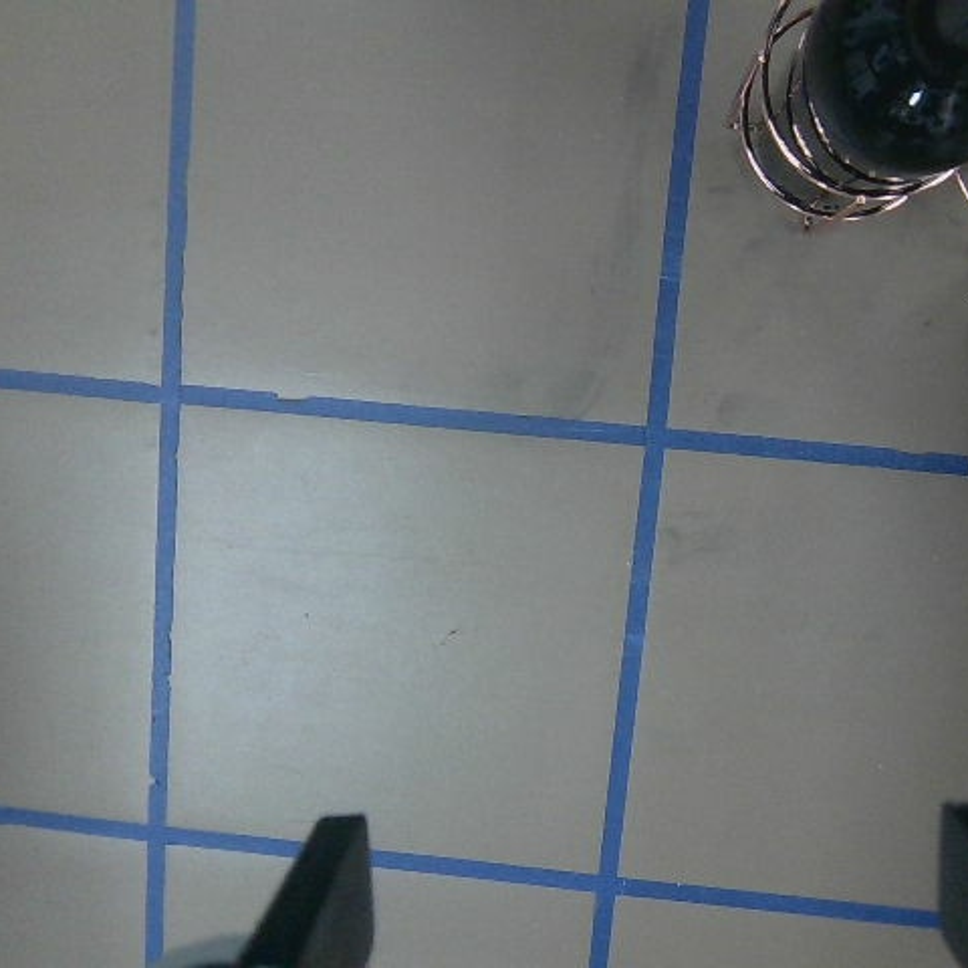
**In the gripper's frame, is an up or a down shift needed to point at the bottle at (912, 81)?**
up

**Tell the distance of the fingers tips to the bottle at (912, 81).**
22.1 centimetres

